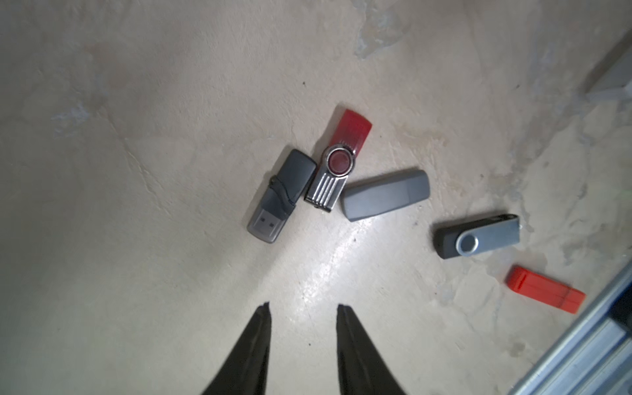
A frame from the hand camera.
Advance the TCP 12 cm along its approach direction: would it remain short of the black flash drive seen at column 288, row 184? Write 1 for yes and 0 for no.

0

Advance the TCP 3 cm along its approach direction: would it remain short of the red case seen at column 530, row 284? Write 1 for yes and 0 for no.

1

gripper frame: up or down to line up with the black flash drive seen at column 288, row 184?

up

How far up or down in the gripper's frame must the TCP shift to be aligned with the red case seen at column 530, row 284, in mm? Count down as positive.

+37

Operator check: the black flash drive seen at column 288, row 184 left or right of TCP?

left

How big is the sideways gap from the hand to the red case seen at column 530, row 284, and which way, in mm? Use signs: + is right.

+158

